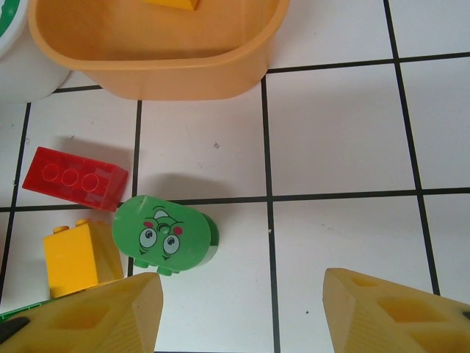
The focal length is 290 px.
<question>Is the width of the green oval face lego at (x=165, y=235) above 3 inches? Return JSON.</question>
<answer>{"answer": false}</answer>
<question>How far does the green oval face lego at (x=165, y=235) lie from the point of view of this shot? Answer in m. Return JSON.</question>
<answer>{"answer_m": 0.173}</answer>
